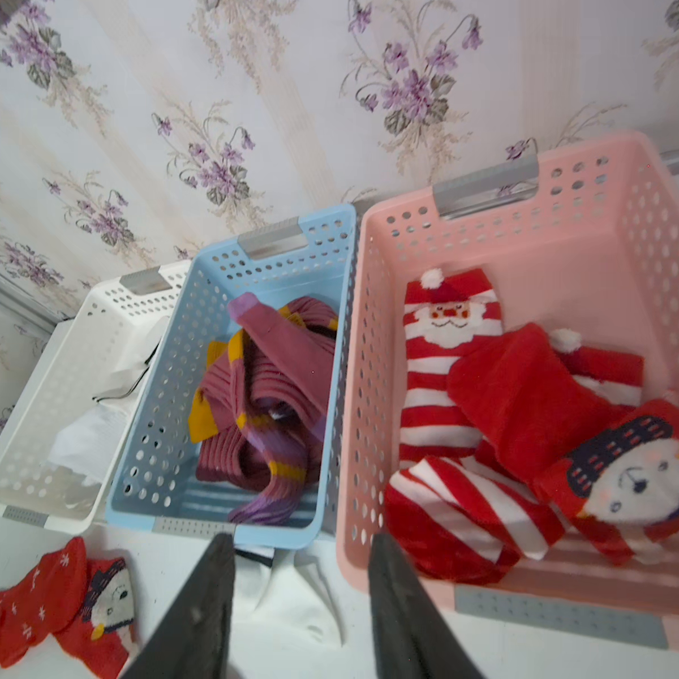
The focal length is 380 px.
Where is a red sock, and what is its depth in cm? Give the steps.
Location: (636, 477)
Endpoints: (599, 434), (672, 533)
Size in the image = √((672 − 599)² + (533 − 434)²) = 123 px
Real size ≈ 6.8 cm
Distance = focal length × real size ÷ size in the image = 380 × 6.8 ÷ 123 = 21.0 cm
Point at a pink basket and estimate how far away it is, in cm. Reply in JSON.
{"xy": [598, 258], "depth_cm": 32.2}
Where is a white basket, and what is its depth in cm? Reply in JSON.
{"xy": [127, 303], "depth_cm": 57.6}
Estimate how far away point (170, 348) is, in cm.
41.5
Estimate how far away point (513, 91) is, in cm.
35.1
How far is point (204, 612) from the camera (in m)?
0.069
